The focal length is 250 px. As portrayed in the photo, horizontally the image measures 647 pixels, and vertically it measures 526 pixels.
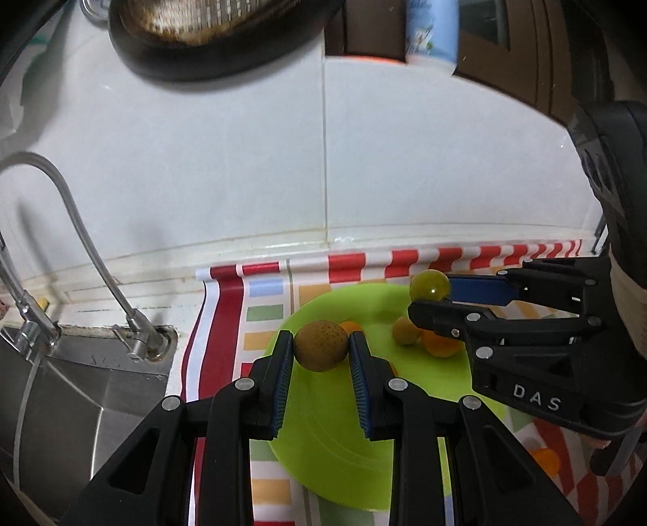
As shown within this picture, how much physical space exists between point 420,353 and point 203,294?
0.860 feet

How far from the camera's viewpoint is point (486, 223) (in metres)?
0.296

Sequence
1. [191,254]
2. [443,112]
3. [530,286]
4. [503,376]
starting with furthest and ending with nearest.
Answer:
[191,254], [443,112], [530,286], [503,376]

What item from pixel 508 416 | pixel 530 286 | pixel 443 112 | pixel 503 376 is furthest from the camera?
pixel 443 112

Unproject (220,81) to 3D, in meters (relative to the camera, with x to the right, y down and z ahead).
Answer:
(-0.090, -0.174, 0.159)

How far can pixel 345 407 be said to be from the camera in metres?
0.183

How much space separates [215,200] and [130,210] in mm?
116

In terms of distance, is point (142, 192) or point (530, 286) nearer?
point (530, 286)

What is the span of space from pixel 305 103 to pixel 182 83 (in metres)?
0.120

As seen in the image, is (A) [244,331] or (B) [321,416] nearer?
(B) [321,416]

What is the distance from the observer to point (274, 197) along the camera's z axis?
0.814ft

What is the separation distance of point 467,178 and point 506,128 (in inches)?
3.68

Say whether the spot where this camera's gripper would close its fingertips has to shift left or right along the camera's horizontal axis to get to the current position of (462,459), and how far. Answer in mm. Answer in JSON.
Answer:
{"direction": "right", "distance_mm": 43}

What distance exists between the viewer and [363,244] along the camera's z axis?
0.288 meters

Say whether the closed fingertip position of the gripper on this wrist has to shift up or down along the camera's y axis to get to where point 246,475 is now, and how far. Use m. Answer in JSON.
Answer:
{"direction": "down", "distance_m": 0.017}

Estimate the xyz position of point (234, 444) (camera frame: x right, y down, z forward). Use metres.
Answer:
(-0.023, 0.045, 0.053)

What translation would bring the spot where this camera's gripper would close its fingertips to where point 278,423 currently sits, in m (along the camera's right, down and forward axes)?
(-0.014, 0.016, -0.057)

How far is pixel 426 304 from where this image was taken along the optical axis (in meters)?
0.130

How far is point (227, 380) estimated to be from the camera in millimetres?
202

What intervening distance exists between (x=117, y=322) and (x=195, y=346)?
0.158 m

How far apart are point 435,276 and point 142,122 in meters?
0.293

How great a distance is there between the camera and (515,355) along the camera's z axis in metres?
0.065

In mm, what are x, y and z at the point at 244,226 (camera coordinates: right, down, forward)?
(-85, -54, 266)

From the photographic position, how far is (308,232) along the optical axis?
28.1 centimetres

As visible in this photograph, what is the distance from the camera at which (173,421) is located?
0.188 feet

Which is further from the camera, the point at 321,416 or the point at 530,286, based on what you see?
the point at 321,416

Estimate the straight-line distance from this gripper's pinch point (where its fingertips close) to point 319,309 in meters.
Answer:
0.117
